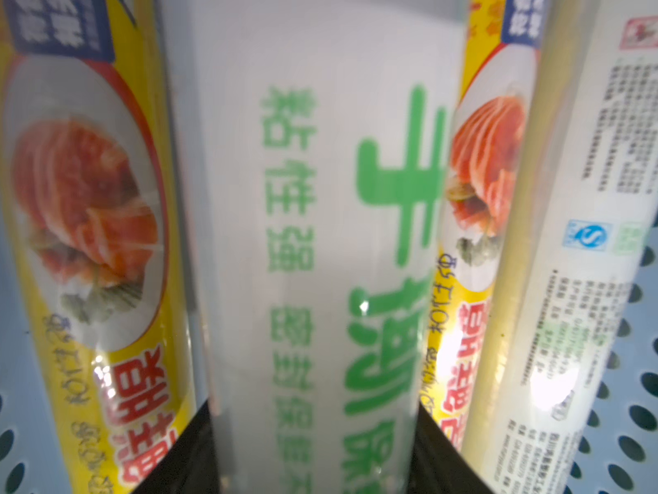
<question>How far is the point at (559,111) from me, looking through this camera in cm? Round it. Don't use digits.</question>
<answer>Nine centimetres.</answer>
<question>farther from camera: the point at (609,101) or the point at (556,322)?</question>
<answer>The point at (556,322).</answer>
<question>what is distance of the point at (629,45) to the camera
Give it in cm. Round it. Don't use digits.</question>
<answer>Eight centimetres.</answer>
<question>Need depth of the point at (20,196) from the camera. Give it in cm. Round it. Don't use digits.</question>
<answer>Six centimetres.</answer>
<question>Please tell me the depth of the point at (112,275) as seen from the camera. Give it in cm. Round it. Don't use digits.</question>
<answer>Seven centimetres.</answer>
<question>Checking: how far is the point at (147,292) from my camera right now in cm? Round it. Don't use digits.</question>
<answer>Eight centimetres.</answer>
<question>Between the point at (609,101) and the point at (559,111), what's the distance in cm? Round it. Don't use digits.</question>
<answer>One centimetre.</answer>
